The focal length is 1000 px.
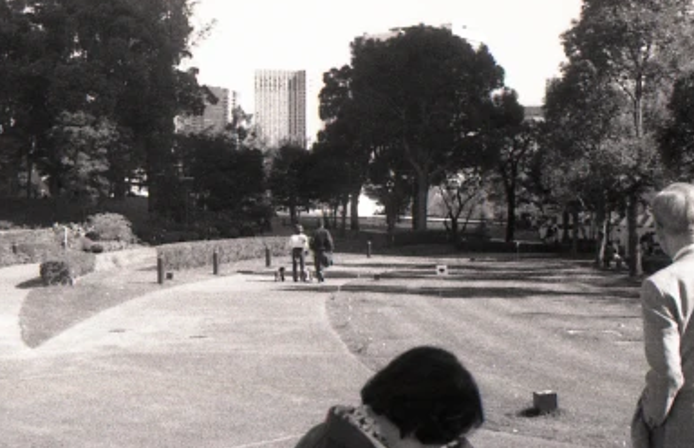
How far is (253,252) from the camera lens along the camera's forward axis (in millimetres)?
44329

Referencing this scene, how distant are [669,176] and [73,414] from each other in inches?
1201

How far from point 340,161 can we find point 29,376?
55.8m

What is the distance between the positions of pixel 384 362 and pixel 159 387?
3908 millimetres

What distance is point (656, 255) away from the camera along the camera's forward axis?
4243 centimetres

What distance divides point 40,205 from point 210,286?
29542 mm

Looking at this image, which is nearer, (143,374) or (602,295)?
(143,374)

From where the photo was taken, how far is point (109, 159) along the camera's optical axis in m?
49.1

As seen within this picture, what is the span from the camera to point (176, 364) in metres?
12.6

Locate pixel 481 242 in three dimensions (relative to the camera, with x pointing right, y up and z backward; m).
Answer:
(8.22, -1.18, -63.21)

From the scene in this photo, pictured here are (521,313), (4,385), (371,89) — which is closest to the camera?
(4,385)

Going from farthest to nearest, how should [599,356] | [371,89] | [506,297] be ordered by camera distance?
[371,89], [506,297], [599,356]

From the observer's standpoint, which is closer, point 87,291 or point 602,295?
point 87,291

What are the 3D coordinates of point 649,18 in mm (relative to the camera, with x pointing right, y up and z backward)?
(11475, 7839, -39914)

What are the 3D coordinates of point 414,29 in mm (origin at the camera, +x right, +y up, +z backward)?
(3978, 11658, -61092)

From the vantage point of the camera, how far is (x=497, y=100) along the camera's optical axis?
6340 cm

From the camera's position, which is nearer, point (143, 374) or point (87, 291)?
point (143, 374)

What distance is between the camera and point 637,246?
3907 centimetres

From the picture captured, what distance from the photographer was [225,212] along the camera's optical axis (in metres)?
55.8

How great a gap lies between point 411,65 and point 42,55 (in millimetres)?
22294

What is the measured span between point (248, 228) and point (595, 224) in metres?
18.4

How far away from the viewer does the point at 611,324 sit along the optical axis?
20.1 m

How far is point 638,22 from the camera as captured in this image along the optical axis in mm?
39835
